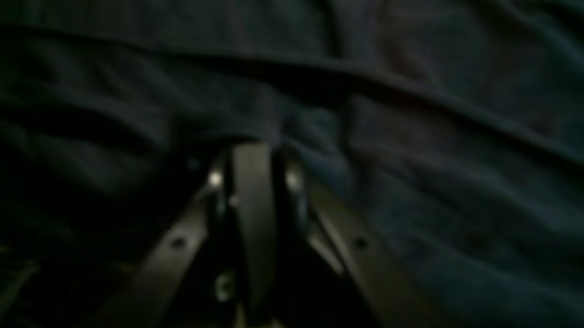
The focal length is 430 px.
Q1. Which is nearer to us in this shot, the spot at pixel (x=355, y=233) or the spot at pixel (x=466, y=44)?
A1. The spot at pixel (x=355, y=233)

Q2. I'd like the distance from the camera to the spot at pixel (x=393, y=282).
A2. About 2.7 inches

Q3. So how much further back is the spot at pixel (x=348, y=46) than the spot at pixel (x=401, y=290), then?
A3. About 5.7 inches

Q4. Please determine how far apart the spot at pixel (x=326, y=10) and the spot at pixel (x=422, y=14) are.
A4. About 1.8 inches

